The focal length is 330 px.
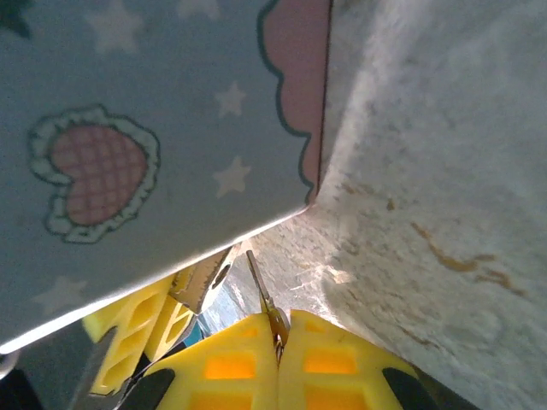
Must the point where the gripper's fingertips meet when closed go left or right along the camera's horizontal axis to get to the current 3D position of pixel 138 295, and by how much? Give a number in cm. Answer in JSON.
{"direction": "left", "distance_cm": 3.7}

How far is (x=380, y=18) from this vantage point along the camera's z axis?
0.138ft

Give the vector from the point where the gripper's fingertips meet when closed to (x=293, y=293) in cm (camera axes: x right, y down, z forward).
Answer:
(0.5, -0.9, 0.9)

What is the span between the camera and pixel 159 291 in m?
0.098

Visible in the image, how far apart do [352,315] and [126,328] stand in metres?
0.061

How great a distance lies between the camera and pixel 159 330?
11.6 centimetres

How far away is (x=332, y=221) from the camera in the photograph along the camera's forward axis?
0.227 ft

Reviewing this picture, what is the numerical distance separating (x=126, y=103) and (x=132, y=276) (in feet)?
0.081

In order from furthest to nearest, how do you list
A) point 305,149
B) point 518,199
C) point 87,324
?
point 87,324 → point 305,149 → point 518,199

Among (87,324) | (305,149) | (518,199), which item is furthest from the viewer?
(87,324)

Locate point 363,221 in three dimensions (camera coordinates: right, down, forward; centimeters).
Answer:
(1.6, 0.3, 6.1)

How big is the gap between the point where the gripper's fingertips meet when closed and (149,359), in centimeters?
5.8

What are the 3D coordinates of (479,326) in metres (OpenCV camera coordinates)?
(0.029, 0.017, 0.047)

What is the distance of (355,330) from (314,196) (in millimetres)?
34

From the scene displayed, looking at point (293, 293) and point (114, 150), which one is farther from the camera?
point (293, 293)

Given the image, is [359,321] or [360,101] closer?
[360,101]

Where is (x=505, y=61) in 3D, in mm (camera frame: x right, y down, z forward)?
(23, -14, 32)

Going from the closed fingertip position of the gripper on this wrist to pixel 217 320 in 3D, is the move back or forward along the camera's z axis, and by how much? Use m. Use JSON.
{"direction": "forward", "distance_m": 0.157}

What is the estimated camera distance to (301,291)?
9.7 centimetres

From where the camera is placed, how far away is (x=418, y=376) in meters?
0.064

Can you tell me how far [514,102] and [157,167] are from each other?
1.60 inches

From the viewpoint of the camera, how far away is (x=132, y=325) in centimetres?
9.5

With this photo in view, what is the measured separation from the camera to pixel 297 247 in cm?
8.8

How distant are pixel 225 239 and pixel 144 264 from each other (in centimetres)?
1.5

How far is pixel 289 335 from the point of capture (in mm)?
77

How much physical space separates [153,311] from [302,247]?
51 mm
